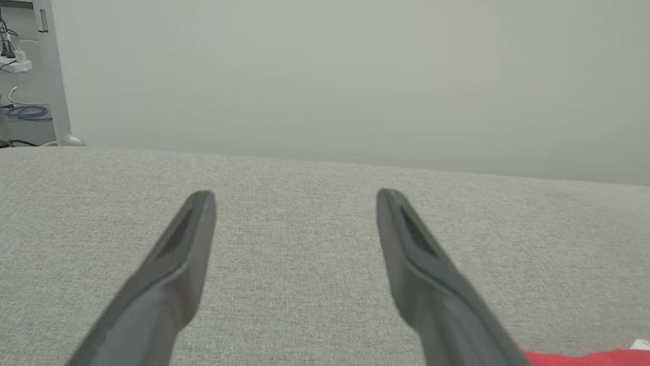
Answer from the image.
### The spot at pixel (132,355) and the spot at pixel (101,109): which of them is farther from the lens?
The spot at pixel (101,109).

### Guess how far the spot at pixel (313,153) is from the lens.
Approximately 73.9 cm.

### Check if the spot at pixel (265,196) is closer to camera than the spot at pixel (122,96). Write 1 for yes and 0 for no.
1

### What depth does the camera see the spot at pixel (396,76) at?
Approximately 67.9 cm.

### Depth reading at the spot at pixel (259,114)?
Approximately 69.2 cm.

